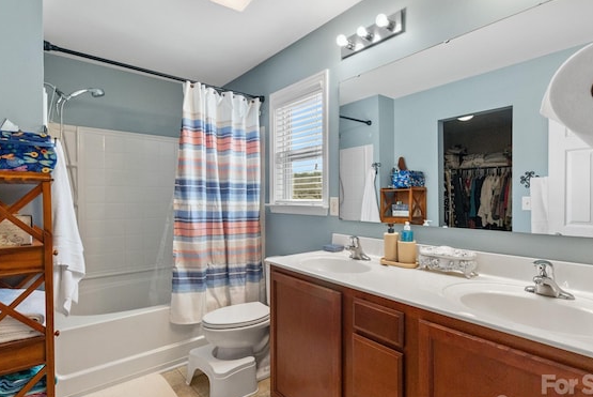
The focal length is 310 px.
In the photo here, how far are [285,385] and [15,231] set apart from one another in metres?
1.42

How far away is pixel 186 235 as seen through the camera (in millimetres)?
2294

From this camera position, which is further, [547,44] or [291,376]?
[291,376]

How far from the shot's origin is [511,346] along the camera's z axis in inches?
31.9

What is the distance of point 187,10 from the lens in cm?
208

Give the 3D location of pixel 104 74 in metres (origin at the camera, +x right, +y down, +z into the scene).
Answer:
(-1.71, -1.10, 2.90)

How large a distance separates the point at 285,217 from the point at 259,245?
1.16ft

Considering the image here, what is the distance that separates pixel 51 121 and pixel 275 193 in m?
1.89

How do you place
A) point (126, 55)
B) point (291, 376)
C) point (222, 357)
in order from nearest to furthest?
point (291, 376) → point (222, 357) → point (126, 55)

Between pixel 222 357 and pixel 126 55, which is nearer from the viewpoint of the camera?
pixel 222 357

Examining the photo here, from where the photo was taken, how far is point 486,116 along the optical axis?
1.36 metres

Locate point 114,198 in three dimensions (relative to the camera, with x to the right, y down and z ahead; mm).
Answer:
(-1643, 4, 2899)

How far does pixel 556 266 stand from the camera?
1.15 metres

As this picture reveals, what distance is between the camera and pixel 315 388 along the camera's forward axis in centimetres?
144

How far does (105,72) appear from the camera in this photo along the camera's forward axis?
114 inches

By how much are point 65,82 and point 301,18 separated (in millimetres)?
2078

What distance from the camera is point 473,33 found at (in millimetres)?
1413

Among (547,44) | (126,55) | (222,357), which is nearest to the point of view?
(547,44)

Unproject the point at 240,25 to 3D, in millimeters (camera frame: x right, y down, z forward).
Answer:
(-381, -1203, 2226)

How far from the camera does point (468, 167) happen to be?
1426 mm

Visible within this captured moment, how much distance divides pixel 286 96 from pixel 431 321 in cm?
199

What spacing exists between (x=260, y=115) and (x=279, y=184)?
661 mm

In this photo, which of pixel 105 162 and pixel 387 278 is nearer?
pixel 387 278
